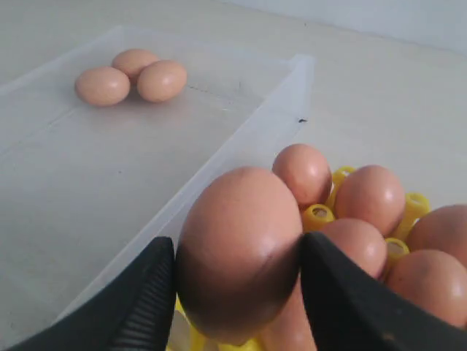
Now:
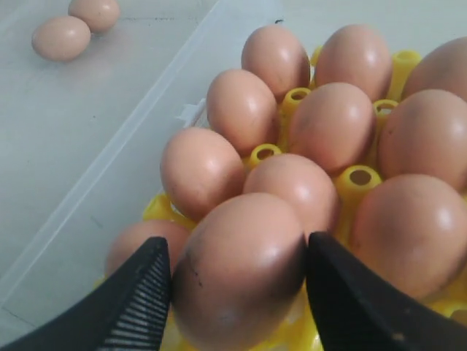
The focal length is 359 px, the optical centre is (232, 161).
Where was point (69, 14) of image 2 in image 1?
[112, 66]
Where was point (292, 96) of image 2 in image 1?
[313, 211]
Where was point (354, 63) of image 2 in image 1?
[375, 202]
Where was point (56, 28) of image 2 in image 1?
[101, 77]
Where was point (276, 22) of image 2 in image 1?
[299, 121]
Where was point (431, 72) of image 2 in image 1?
[439, 228]
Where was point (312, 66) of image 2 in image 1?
[333, 184]
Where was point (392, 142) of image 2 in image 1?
[400, 289]
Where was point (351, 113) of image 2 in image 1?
[369, 254]
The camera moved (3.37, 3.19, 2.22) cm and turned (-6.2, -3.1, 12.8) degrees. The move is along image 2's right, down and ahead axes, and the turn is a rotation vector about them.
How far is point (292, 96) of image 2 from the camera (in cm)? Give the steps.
Match in image 1: (313, 211)
Lens distortion: small
With the camera's turn undone = (313, 211) rotated by (6.2, 3.1, -12.8) degrees = (338, 151)
Shift in y = 151 - 96 = 55 px
Pixels from centre = 151 - 161 = -10 px
Depth = (focal length * move down - pixels from centre * move ahead) / shift = (359 * 3.19 - (-10) * 2.22) / 55 = (1145.21 - (-22.2)) / 55 = 1167.41 / 55 = 21.2 cm
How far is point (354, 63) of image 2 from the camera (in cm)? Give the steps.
Match in image 1: (375, 202)
Lens distortion: small
With the camera's turn undone = (375, 202) rotated by (6.2, 3.1, -12.8) degrees = (399, 128)
Shift in y = 128 - 63 = 65 px
Pixels from centre = 128 - 161 = -33 px
Depth = (focal length * move down - pixels from centre * move ahead) / shift = (359 * 3.19 - (-33) * 2.22) / 65 = (1145.21 - (-73.26)) / 65 = 1218.47 / 65 = 18.7 cm
